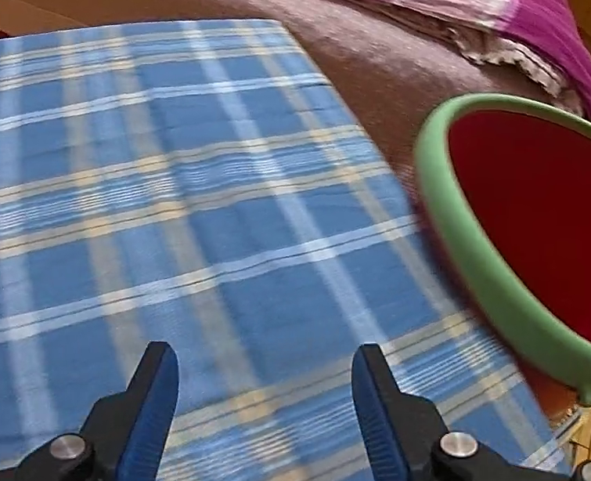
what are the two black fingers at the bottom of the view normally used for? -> gripping and picking things up
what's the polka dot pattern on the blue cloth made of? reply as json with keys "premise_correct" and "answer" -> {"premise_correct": false, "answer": "the blue cloth doesn't have polka dots, it has a plaid pattern of white and yellowish stripes"}
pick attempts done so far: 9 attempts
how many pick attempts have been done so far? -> 9 attempts have been done so far.
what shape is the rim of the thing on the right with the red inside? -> rounded, curved
10 centimetres — is the blue plaid cloth at 58,215 closer than that to the camera? Return a boolean. -> False
